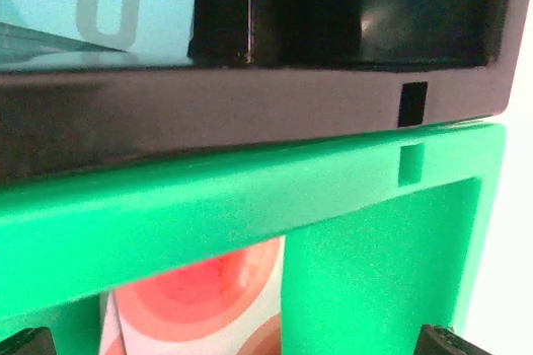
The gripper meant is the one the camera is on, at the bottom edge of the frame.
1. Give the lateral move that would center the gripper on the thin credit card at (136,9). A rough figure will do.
2 centimetres left
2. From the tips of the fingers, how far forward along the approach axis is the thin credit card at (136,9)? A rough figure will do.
3 centimetres
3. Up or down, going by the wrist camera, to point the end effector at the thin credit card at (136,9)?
up
